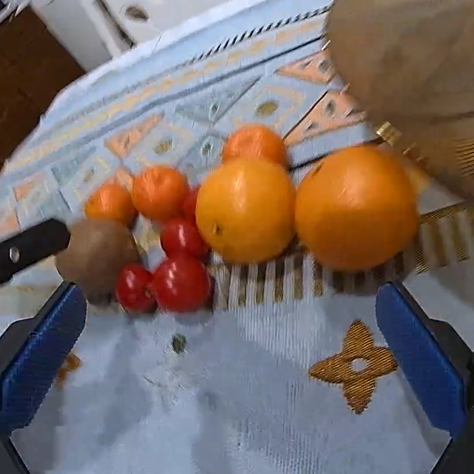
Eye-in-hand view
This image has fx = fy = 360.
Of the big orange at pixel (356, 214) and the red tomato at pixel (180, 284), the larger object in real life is the big orange.
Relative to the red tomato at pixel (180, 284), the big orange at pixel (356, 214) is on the right in the image.
